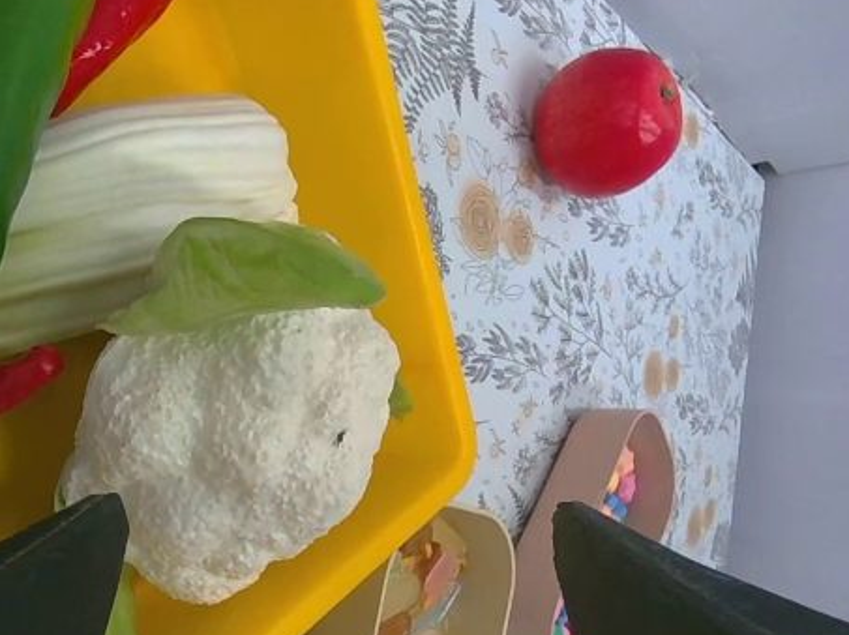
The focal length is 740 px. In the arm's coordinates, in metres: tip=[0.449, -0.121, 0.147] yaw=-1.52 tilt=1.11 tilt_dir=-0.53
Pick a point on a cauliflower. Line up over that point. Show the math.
Cauliflower: at (235, 433)
Going straight down, the gripper lands at: (179, 492)
Error right in the picture ~ 0.008 m
Error up in the picture ~ 0.015 m
Picture right, in the arm's axes = (cos(yaw), sin(yaw)) = (cos(-1.52), sin(-1.52)) = (0.051, -0.999)
Picture up, in the arm's axes = (-sin(yaw), cos(yaw)) = (0.999, 0.051)
Move = error right * picture right + error up * picture up = 0.008 * (0.051, -0.999) + 0.015 * (0.999, 0.051) = (0.015, -0.007) m
Goal = tip + move = (0.449, -0.121) + (0.015, -0.007) = (0.464, -0.128) m
Length of the move = sqrt(0.015**2 + (-0.007)**2) = 0.017 m
Lined up already (within 0.02 m)? 0.017 < 0.02, so yes
